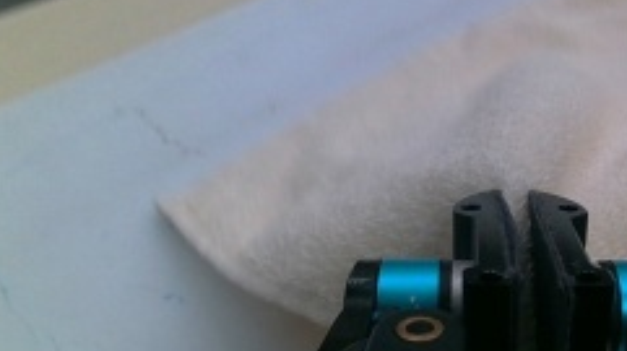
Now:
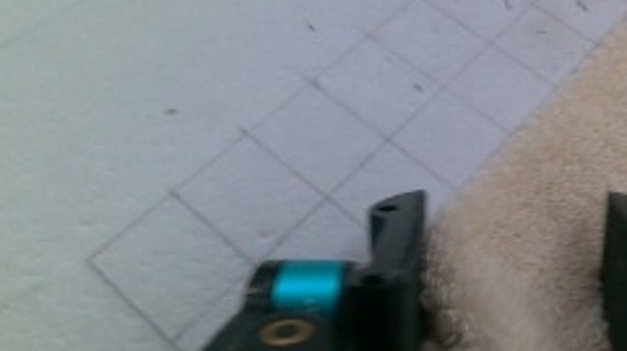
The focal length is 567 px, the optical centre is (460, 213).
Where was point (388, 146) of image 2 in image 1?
out of view
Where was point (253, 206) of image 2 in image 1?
out of view
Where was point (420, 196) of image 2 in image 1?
on the gripper
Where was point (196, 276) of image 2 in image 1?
out of view
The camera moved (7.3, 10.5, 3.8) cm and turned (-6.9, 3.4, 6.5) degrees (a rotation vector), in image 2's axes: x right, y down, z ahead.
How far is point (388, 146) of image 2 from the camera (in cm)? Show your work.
Match in image 1: out of view, so can't triangulate
Depth ≈ 12.6 cm
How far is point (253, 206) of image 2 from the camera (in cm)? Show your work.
Match in image 1: out of view, so can't triangulate
Depth ≈ 11.5 cm
